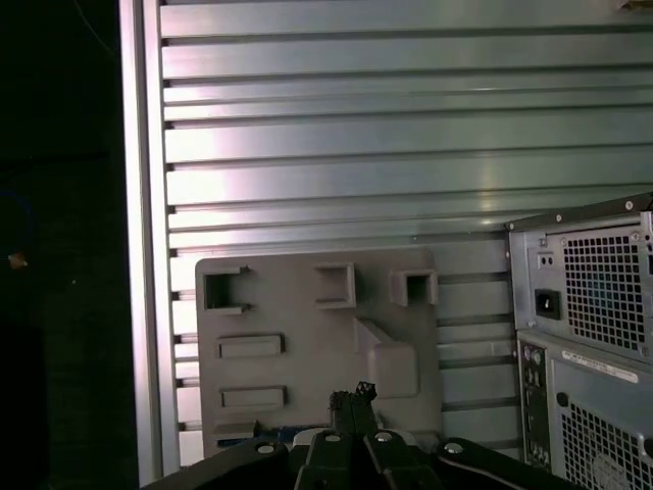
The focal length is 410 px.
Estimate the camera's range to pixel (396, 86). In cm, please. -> 38.4 cm
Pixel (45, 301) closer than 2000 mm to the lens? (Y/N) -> Y
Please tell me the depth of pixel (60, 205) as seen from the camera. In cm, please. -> 116.4 cm
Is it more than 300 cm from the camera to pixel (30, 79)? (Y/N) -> N
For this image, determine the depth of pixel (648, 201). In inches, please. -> 8.6 in
